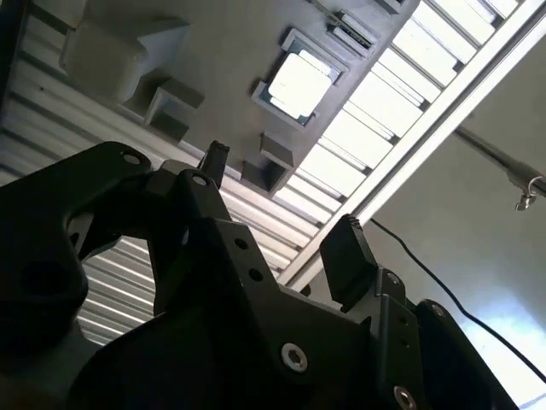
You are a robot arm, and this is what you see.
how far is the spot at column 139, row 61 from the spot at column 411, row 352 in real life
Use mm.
160 millimeters
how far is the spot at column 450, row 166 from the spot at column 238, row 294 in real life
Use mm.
1334 millimeters
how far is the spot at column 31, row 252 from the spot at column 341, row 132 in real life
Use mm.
293 millimeters
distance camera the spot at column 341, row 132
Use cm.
32.1 centimeters
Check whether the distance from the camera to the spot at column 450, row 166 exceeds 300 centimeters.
no
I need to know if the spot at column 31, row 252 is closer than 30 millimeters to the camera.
no
